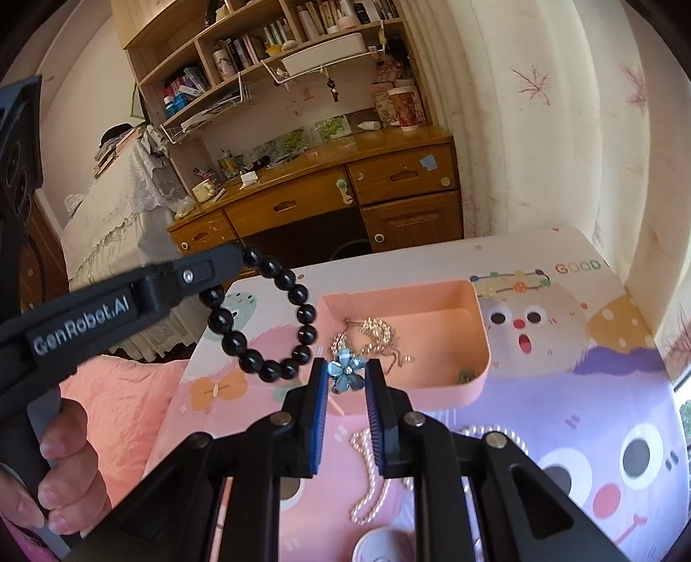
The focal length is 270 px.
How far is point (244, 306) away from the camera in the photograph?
1.471 ft

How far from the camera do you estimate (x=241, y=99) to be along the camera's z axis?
847mm

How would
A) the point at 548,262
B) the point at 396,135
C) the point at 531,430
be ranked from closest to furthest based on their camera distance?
1. the point at 531,430
2. the point at 548,262
3. the point at 396,135

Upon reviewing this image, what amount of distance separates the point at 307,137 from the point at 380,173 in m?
0.641

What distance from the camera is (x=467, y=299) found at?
0.277 metres

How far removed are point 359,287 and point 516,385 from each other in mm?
248

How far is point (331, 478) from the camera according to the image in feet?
0.644

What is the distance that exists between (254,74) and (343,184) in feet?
2.147

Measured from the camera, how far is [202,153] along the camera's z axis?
1.217 m

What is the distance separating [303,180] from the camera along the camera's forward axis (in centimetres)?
83.4

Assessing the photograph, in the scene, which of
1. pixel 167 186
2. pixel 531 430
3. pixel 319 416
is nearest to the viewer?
pixel 319 416

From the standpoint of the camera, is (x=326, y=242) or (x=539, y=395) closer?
(x=539, y=395)

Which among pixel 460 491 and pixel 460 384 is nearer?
pixel 460 491

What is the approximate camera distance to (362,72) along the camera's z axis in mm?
965

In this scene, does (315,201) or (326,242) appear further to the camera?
(326,242)

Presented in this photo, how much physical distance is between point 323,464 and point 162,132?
1.395 m

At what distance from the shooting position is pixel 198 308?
4.056ft

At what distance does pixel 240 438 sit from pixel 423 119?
118.3 centimetres

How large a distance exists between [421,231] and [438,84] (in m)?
0.511

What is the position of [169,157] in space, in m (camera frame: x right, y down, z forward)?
(-0.850, -0.612, 1.017)

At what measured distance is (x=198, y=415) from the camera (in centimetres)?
29.3

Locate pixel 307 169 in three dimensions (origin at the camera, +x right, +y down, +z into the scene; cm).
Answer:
(-12.1, -35.2, 80.5)

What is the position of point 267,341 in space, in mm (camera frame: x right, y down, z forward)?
(-109, 84, 362)
